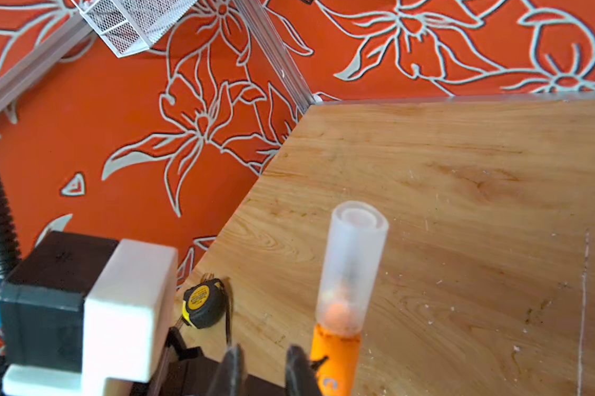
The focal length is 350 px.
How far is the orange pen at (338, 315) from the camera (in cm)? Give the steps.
Physical span ≈ 1.4 cm
Edge pixels: (316, 311), (364, 320)
Span in the image = sqrt((364 - 316)^2 + (320 - 311)^2) = 49 px
Depth = focal length * physical span / span in the image = 350 * 1.4 / 49 = 10.0 cm
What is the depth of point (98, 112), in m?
0.61
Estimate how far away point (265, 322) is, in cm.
51.9
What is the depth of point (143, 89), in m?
0.66
